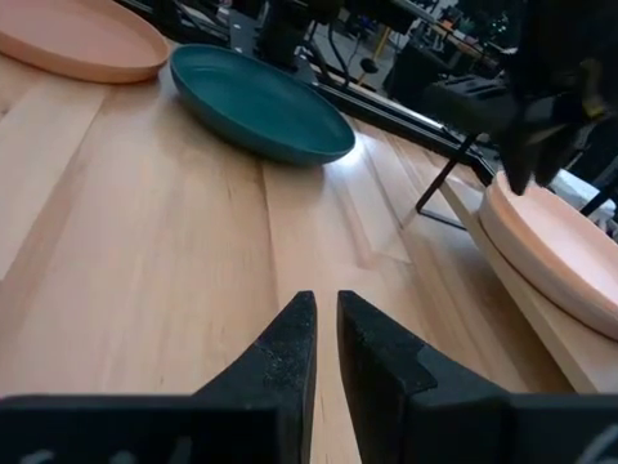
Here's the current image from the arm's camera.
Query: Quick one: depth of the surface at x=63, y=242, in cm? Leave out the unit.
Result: 20.8
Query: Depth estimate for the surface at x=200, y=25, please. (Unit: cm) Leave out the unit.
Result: 50.7
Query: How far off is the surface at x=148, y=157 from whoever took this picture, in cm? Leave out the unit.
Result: 29.7
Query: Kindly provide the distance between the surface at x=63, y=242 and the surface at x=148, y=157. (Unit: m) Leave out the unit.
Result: 0.108
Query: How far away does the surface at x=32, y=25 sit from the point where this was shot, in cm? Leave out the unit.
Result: 36.1
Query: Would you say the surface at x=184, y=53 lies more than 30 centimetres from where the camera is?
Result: yep
